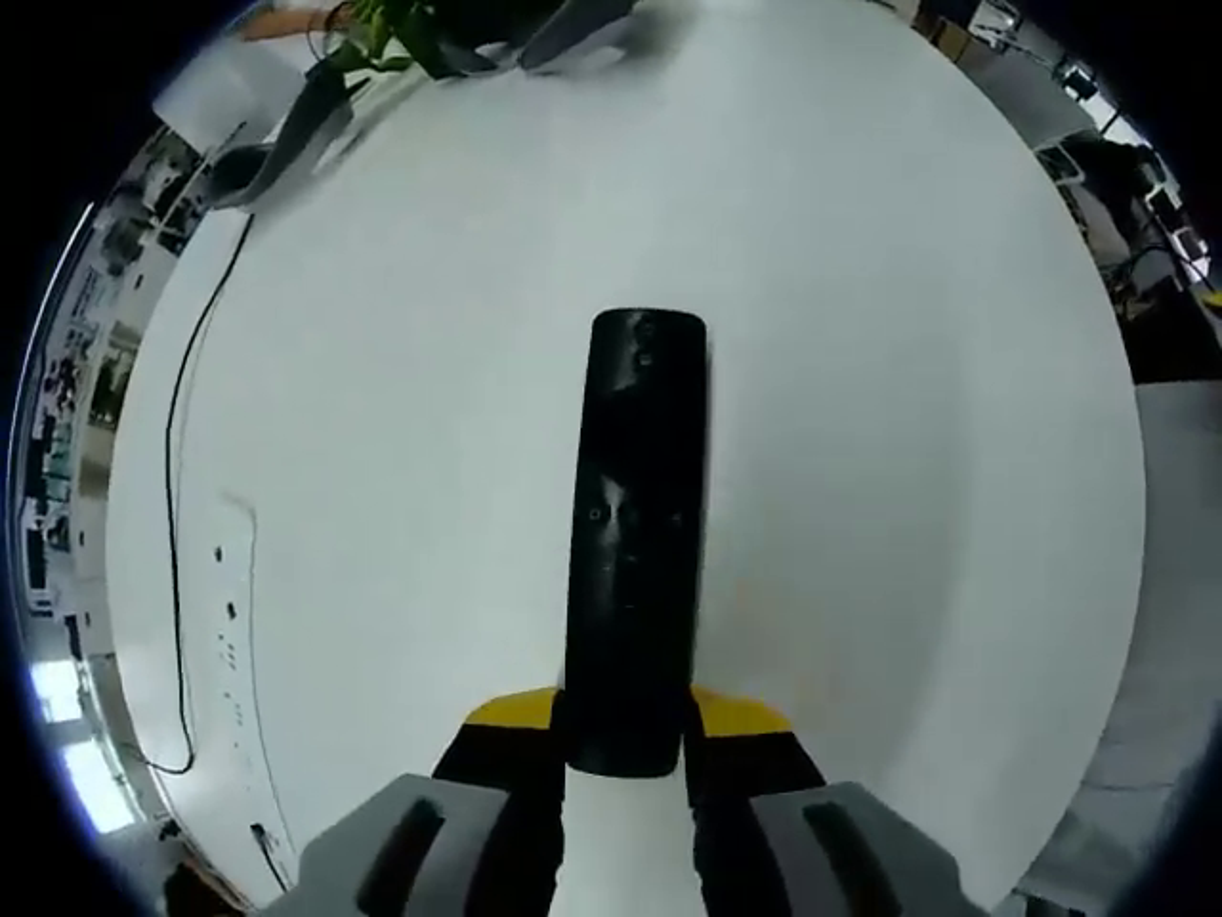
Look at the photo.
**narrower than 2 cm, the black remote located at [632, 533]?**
No

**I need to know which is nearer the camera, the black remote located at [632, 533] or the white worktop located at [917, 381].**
The black remote, it seems.

